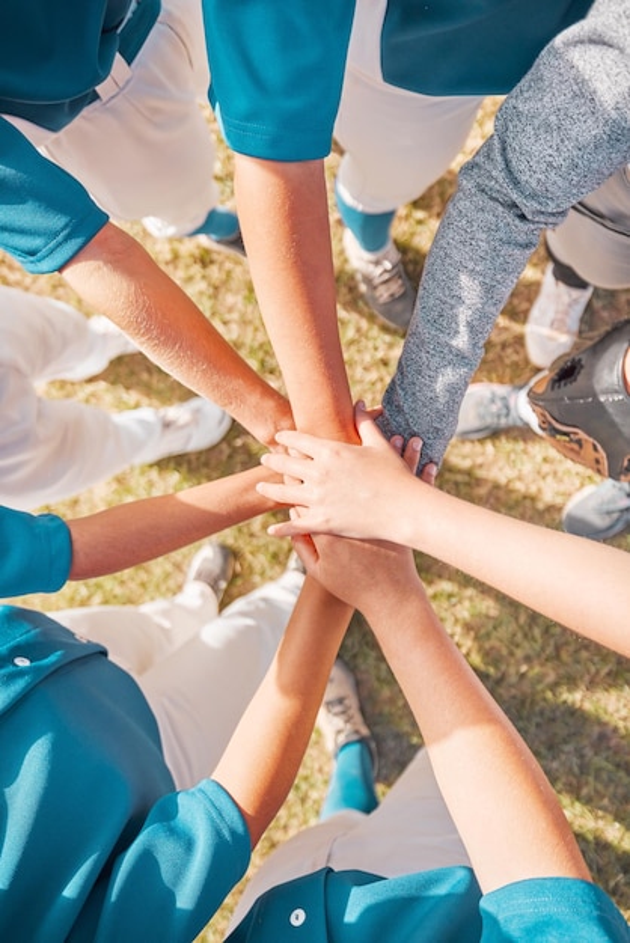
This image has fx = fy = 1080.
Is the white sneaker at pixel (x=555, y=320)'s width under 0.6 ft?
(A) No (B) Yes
B
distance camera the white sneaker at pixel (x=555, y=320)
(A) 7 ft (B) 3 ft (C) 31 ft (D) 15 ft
A
